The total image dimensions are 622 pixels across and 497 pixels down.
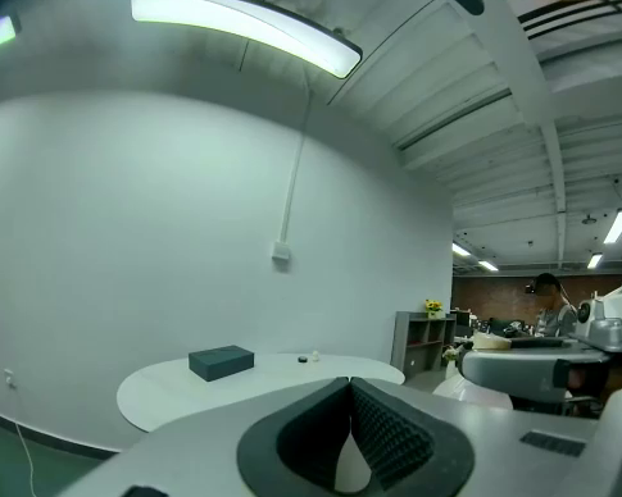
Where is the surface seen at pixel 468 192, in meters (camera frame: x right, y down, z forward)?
(2.068, -0.843, 2.089)

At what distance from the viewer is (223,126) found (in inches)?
44.89

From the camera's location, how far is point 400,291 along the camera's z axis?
1.499 m

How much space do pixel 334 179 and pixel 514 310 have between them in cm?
547.4

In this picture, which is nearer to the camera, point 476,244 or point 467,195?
point 467,195

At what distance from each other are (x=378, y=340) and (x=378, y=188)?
4.128 ft

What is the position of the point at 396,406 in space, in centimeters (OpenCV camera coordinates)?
(3.3, 6.4, 5.7)

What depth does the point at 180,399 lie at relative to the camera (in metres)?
0.450

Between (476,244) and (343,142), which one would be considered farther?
(476,244)

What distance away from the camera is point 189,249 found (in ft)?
3.177

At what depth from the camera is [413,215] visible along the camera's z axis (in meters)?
1.713

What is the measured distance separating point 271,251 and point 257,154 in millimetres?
623

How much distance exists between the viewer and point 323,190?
4.403 feet

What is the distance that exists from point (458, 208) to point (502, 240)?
5.628 ft

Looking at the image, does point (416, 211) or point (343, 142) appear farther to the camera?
point (416, 211)

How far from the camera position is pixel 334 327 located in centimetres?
120.6

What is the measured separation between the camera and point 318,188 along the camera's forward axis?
1326 millimetres

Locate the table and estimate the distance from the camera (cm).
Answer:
[254,381], 66.3 cm
